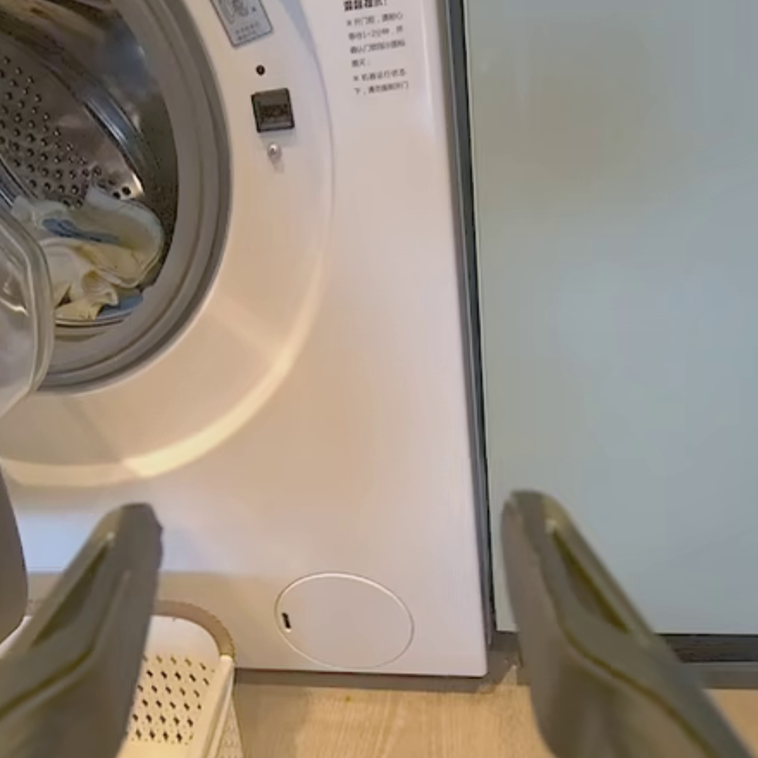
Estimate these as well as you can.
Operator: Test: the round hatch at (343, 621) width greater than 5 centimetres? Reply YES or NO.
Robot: YES.
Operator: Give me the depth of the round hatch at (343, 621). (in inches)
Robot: It's 27.3 inches away.
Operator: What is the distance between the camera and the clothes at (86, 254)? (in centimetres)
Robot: The camera is 58.5 centimetres from the clothes at (86, 254).
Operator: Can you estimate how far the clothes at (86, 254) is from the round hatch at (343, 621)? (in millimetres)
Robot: approx 351 millimetres
